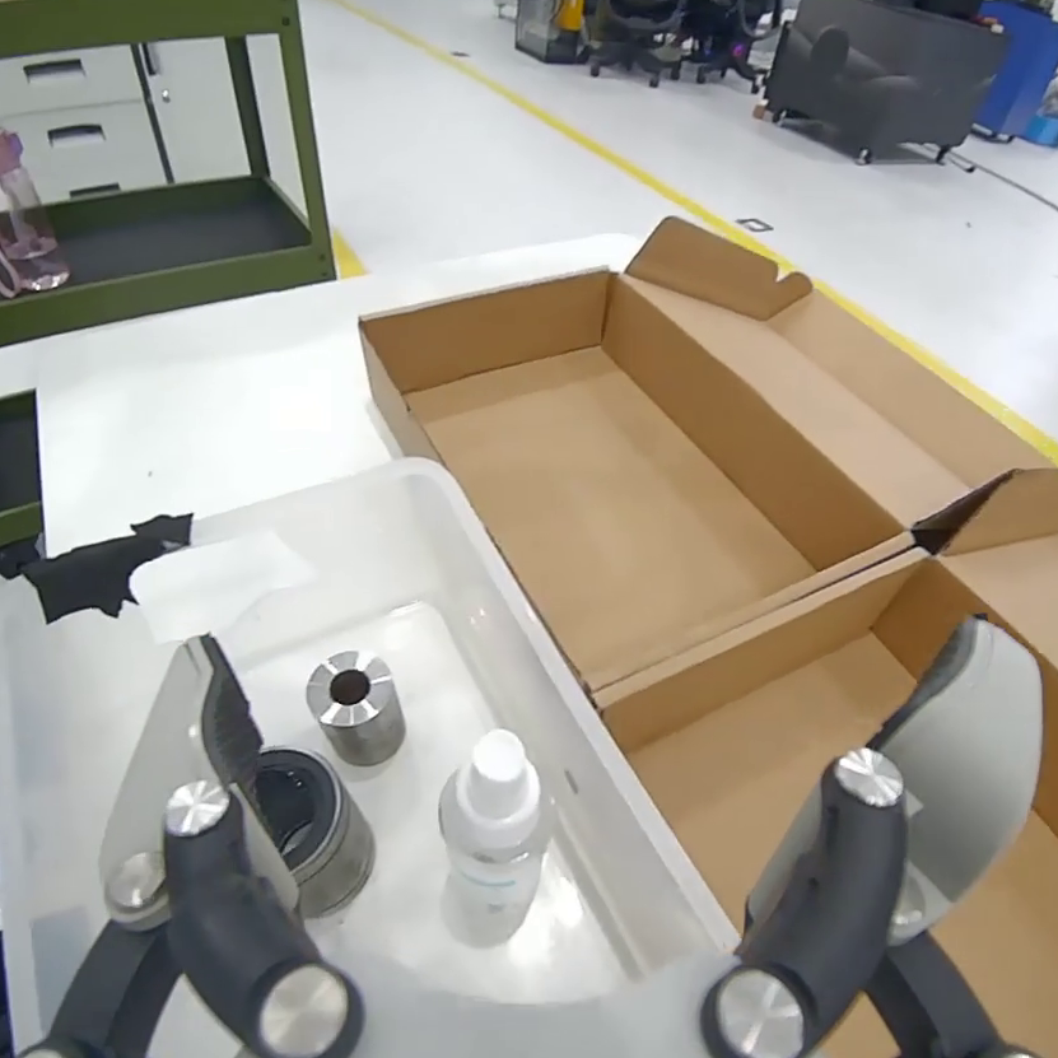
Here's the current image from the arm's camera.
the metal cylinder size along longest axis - 5.8cm
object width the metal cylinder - 3.4cm
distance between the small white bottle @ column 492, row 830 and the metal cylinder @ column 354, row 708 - 11.2cm
